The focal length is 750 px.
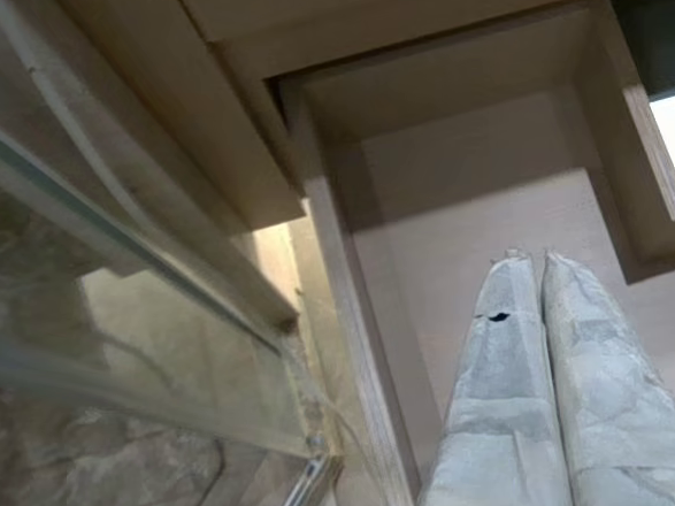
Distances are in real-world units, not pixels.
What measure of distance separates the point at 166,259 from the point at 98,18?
0.614 ft

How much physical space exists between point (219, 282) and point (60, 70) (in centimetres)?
31.8

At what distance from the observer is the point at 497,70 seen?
0.664 metres

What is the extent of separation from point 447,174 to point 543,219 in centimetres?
10.0

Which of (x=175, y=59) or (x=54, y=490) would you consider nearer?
(x=175, y=59)

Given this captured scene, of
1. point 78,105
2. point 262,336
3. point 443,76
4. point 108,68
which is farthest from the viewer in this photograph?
point 262,336

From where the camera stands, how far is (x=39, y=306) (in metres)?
0.388

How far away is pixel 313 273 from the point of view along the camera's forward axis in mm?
972

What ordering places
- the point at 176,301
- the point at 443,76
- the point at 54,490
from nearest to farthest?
the point at 176,301
the point at 443,76
the point at 54,490

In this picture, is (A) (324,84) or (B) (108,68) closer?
(B) (108,68)

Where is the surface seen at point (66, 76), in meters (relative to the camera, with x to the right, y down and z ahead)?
(-0.139, -0.092, 0.437)

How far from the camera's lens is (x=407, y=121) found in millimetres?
717

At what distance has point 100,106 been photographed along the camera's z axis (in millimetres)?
468

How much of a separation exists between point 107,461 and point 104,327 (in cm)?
55.0

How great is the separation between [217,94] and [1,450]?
62.2 centimetres

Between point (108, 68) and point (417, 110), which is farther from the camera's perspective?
point (417, 110)

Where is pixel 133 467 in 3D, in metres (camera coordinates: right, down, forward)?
(-0.237, 0.257, 0.932)

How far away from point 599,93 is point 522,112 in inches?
3.56

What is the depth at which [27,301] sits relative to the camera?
0.377m

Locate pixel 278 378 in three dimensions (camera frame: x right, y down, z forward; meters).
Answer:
(-0.063, 0.143, 0.862)

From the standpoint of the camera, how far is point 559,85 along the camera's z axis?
0.715 metres

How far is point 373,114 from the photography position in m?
0.695

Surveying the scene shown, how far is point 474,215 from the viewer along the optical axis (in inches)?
27.41
